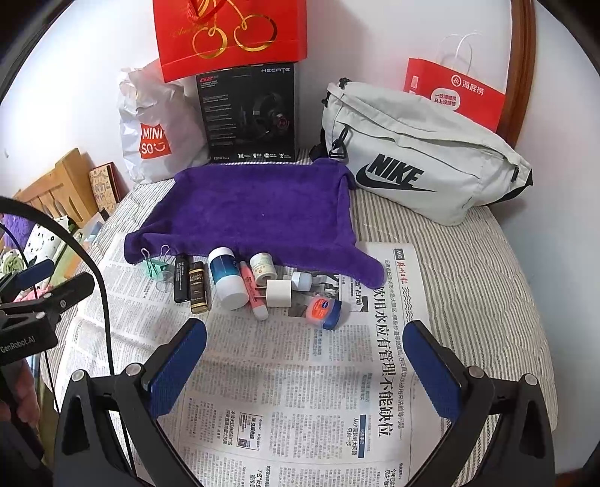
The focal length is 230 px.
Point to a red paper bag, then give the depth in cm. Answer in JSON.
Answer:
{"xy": [455, 91], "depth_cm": 30.4}

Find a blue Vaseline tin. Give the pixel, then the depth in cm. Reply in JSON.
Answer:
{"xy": [324, 311], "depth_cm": 24.4}

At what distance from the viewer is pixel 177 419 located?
17.0cm

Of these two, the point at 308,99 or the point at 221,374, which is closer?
the point at 221,374

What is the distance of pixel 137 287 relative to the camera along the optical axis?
11.05 inches

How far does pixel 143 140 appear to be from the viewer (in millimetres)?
371

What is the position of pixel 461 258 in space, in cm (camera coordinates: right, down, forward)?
(25.7, 0.6, 31.7)

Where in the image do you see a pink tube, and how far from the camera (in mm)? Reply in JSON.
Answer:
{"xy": [252, 290], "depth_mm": 272}

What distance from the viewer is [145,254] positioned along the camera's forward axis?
1.007 ft

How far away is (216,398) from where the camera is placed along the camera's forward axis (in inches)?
7.52

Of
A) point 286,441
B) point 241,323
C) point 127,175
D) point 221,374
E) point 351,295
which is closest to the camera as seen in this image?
point 286,441

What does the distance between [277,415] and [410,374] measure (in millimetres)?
143

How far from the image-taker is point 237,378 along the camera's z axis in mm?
207

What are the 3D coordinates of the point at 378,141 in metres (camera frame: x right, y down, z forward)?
(0.125, -0.191, 0.343)

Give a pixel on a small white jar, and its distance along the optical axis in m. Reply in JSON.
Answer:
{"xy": [261, 265], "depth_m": 0.275}

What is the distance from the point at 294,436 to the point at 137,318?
248 mm

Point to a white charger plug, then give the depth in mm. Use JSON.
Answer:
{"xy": [278, 292], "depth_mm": 255}

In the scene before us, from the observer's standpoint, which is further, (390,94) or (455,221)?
(455,221)

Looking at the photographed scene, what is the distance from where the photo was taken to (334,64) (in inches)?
14.99

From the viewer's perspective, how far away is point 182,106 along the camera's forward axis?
366mm

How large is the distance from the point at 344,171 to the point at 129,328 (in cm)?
42.6

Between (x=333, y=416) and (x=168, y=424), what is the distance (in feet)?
0.58
